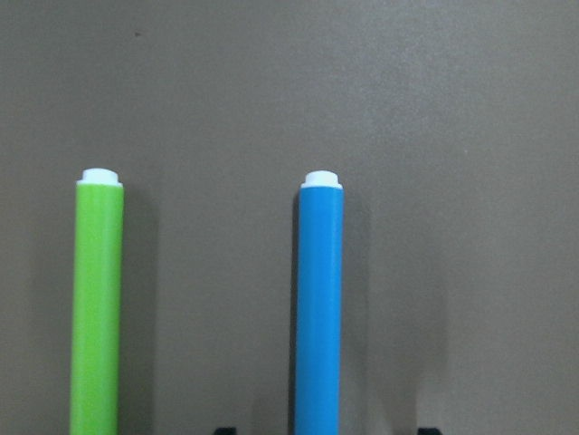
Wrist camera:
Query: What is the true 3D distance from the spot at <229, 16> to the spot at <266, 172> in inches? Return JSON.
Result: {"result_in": 2.5}
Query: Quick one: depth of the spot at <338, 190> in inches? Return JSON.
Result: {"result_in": 5.9}
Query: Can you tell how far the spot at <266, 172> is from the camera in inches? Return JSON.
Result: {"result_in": 6.4}
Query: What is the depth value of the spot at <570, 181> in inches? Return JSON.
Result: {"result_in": 6.5}
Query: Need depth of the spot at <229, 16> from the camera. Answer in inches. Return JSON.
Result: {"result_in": 6.5}
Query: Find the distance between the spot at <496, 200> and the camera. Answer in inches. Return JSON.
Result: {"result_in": 6.4}
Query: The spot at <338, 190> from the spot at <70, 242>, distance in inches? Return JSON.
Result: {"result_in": 4.0}
